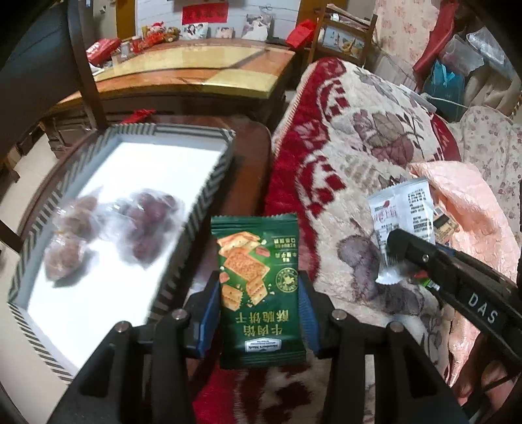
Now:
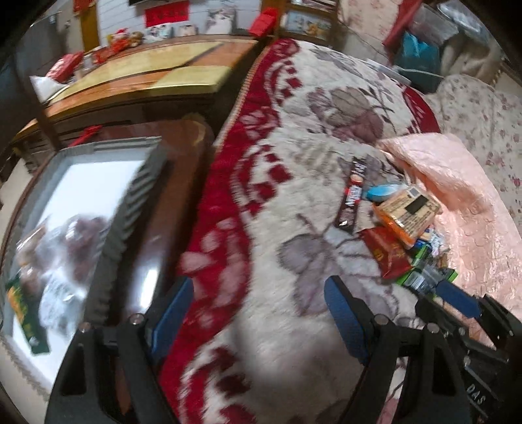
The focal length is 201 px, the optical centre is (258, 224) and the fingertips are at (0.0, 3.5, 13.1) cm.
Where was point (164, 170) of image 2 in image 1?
[231, 163]
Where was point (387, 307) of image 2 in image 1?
[416, 301]
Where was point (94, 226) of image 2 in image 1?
[163, 204]
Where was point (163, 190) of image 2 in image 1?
[231, 182]
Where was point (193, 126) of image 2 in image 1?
[255, 128]
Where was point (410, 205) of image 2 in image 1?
[436, 221]
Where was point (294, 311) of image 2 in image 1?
[351, 297]
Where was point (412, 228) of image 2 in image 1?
[437, 239]
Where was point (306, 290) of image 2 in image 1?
[361, 280]
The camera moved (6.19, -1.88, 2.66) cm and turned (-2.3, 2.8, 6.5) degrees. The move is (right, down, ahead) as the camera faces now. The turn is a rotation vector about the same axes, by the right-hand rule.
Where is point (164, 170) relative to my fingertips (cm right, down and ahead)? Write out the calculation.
In image 1: (231, 163)
Lens distortion: too large to triangulate
Depth by eye: about 22.0 cm
Right of the camera: about -11.5 cm
Down from the camera: about -6.7 cm
Offset = (right, down, depth) - fingertips = (-11.5, -6.7, 22.0) - (0.0, 3.5, 13.1) = (-11.5, -10.2, 8.9) cm
Between the fingers? no
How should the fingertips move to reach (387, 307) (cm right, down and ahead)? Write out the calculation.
In image 1: (416, 301)
Lens distortion: too large to triangulate
Depth by eye: about 16.0 cm
Right of the camera: about 13.1 cm
Down from the camera: about 8.3 cm
Offset = (right, down, depth) - fingertips = (13.1, 8.3, 16.0) - (0.0, 3.5, 13.1) = (13.1, 4.8, 2.9) cm
Between the fingers? no
